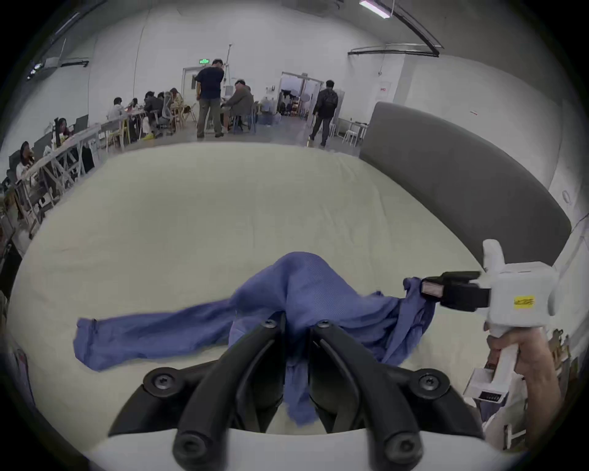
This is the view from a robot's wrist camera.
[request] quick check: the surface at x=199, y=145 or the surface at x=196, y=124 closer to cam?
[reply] surface at x=199, y=145
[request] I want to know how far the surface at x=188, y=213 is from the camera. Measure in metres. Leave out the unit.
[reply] 0.408
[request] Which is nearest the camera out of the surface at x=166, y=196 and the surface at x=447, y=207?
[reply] surface at x=166, y=196
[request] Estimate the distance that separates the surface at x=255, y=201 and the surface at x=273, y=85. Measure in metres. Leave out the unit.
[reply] 6.829
